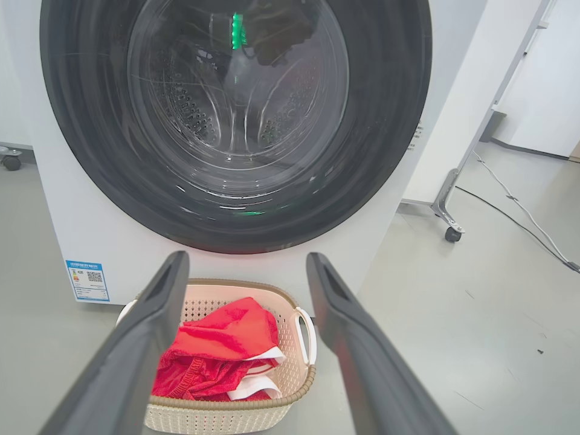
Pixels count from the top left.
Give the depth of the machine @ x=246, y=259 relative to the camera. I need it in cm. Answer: Estimated at 55 cm.
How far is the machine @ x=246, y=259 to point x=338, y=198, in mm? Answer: Around 208 mm.
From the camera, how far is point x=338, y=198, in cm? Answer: Close to 46 cm.
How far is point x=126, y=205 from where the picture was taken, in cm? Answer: It's about 44 cm away.
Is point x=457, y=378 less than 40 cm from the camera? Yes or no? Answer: no
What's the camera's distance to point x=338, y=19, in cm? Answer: 37 cm from the camera.
